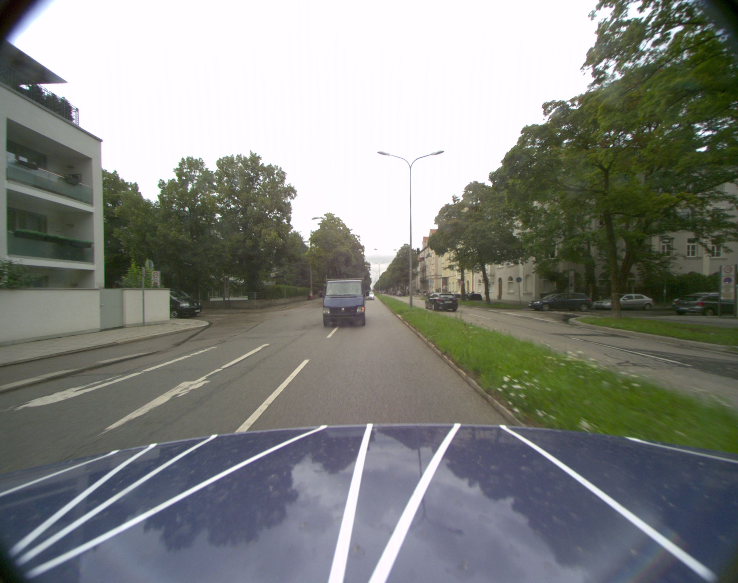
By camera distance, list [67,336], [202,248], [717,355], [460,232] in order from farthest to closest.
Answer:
[460,232] → [202,248] → [67,336] → [717,355]

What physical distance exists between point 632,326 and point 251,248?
23.8m

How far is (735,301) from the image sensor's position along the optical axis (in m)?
13.9

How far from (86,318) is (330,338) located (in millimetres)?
9084

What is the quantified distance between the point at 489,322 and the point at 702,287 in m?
28.7

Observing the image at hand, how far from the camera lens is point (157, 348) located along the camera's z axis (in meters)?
8.77

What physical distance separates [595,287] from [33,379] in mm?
36113

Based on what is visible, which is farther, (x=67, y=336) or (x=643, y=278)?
(x=643, y=278)

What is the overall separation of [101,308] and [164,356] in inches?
201

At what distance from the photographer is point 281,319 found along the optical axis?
16395mm

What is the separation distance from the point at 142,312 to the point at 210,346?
5639mm

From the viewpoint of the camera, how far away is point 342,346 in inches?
309

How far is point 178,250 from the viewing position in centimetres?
2082

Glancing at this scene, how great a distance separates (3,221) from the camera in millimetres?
9783

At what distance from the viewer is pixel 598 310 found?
76.4 feet

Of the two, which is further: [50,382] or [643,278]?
[643,278]

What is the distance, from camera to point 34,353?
720 cm

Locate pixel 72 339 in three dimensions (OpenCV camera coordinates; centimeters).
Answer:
(-1040, 157, 904)

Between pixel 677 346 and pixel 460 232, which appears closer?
pixel 677 346

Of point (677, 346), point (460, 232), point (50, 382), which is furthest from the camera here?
point (460, 232)

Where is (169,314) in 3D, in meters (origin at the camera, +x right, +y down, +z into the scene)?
(-10.41, 1.02, 13.43)

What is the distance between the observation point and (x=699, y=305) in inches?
660

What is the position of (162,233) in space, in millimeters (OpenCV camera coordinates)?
(-15192, -4449, 18905)
